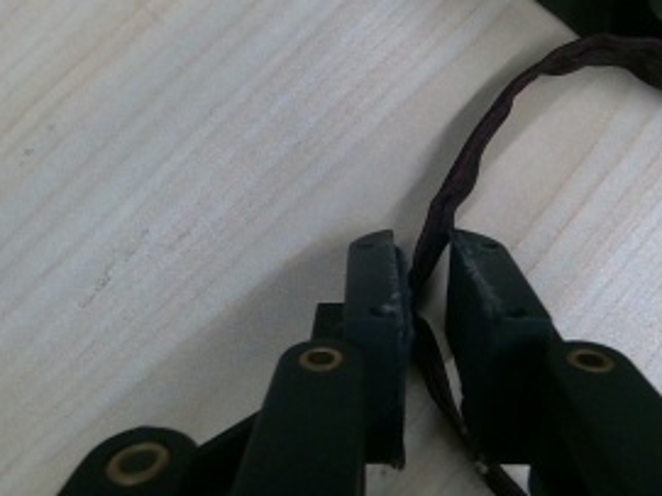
Q: What's the camera depth reading for pixel (106,392)? I need it in inches. Digits only.
A: 4.6
Q: Pixel (643,397) or pixel (32,157), farther from camera?
A: pixel (32,157)
Q: Find the distance between pixel (602,267) and the camera. I need it in inches. Digits only.
A: 4.3
